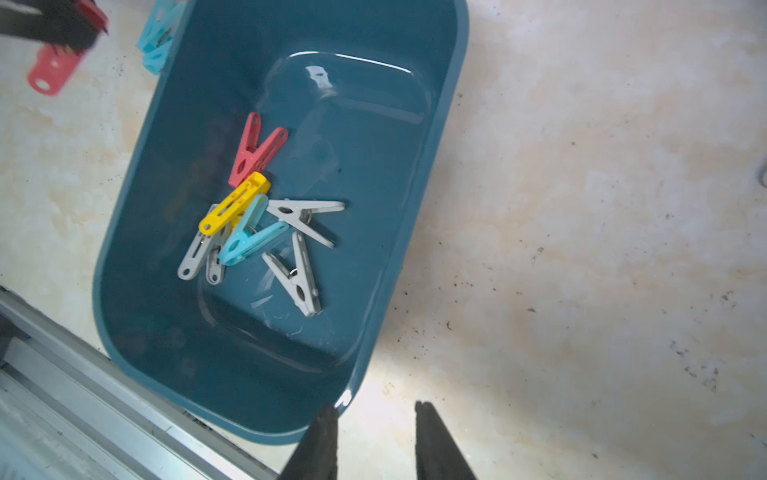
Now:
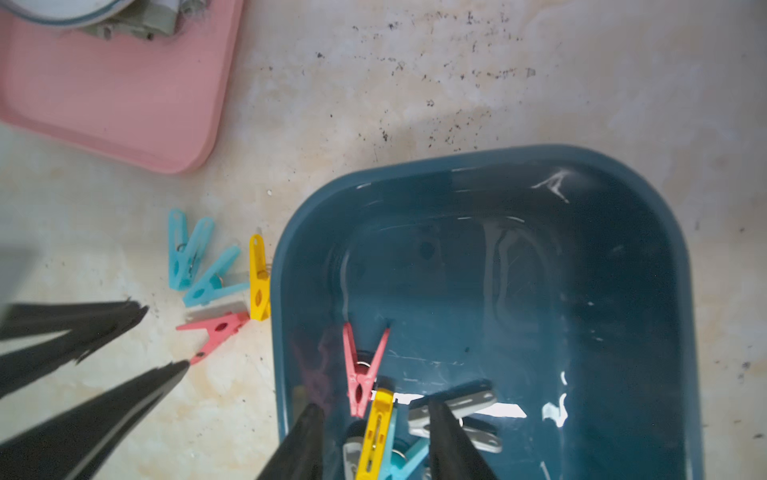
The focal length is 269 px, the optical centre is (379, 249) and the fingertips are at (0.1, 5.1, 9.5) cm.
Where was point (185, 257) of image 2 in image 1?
[158, 26]
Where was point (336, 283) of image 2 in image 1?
[260, 82]
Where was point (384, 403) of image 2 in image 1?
[256, 182]
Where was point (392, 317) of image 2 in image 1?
[294, 128]
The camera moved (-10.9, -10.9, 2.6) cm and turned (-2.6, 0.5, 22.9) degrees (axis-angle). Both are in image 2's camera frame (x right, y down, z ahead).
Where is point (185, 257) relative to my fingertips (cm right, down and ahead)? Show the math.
Same point in image 1: (158, 26)
Lens distortion: small, but non-square pixels can throw off triangulation
Depth by eye ≈ 19.8 cm
Right of the camera = (x − centre x) × depth / focal length = (185 − 379) × 19.8 / 269 = -14.3 cm
Down from the camera = (y − centre y) × depth / focal length = (257 − 249) × 19.8 / 269 = 0.6 cm
From the fingertips = (right, down, depth) − fingertips = (-14.3, 0.6, 19.8) − (0.1, 5.1, 9.5) = (-14.4, -4.5, 10.3) cm
Between the fingers? no
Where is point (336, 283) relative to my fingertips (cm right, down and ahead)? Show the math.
Same point in image 1: (260, 82)
Lens distortion: small, but non-square pixels can throw off triangulation
Depth by eye ≈ 17.9 cm
Right of the camera ≈ -2.8 cm
Down from the camera ≈ 2.1 cm
From the fingertips = (right, down, depth) − fingertips = (-2.8, 2.1, 17.9) − (0.1, 5.1, 9.5) = (-2.9, -3.0, 8.4) cm
Between the fingers? no
